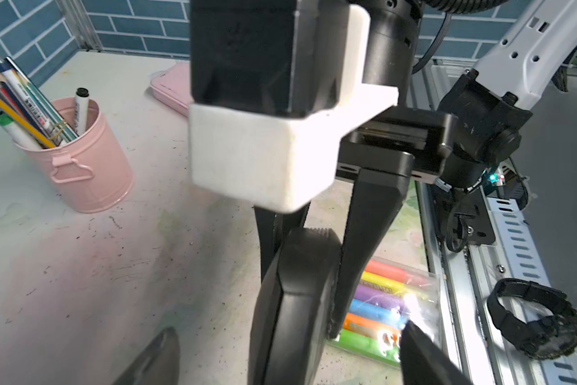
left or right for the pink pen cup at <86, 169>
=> Left
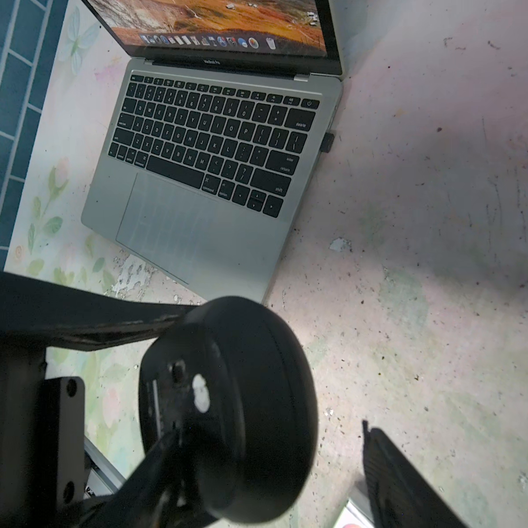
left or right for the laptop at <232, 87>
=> Left
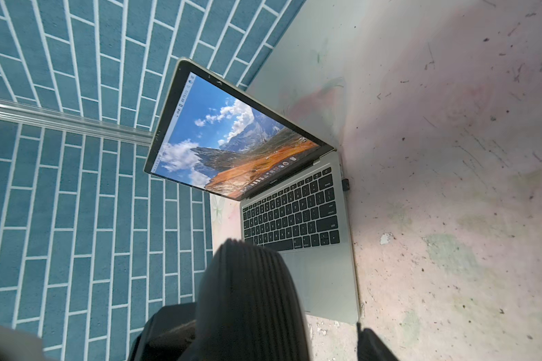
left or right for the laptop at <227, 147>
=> Left
